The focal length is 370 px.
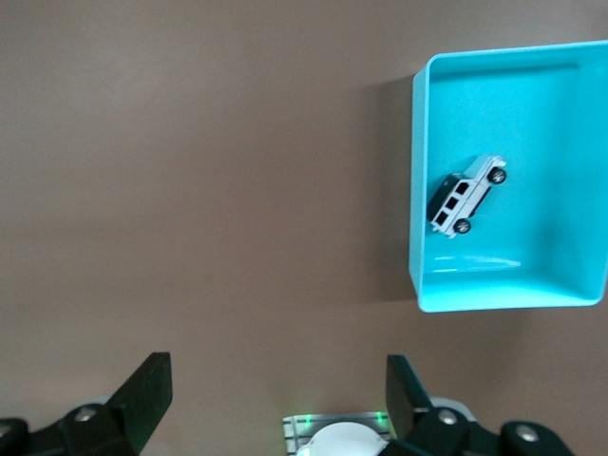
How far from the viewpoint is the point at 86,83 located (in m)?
0.514

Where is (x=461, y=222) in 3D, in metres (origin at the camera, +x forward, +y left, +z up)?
(0.515, -0.218, 0.009)

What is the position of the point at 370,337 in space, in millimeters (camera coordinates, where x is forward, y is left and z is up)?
(625, -110, -184)

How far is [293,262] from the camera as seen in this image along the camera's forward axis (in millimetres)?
587

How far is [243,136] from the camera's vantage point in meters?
0.531

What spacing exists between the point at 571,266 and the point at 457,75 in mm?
326

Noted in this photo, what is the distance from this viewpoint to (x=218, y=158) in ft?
1.775

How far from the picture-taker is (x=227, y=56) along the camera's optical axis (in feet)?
1.638

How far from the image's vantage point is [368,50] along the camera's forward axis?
493mm

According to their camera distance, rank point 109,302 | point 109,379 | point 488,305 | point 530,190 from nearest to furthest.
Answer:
1. point 488,305
2. point 530,190
3. point 109,302
4. point 109,379

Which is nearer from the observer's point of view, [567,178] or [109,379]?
[567,178]

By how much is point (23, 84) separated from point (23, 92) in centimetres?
1.2

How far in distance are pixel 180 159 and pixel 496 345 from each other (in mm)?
598

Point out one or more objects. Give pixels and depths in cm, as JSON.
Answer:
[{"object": "cyan bin", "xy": [417, 237], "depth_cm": 51.5}, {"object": "white jeep toy", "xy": [465, 195], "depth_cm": 50.6}]

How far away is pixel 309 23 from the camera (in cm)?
48.4

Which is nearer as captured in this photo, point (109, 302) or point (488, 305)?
point (488, 305)

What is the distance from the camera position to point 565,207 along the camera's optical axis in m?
0.540

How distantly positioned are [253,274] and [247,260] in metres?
0.024
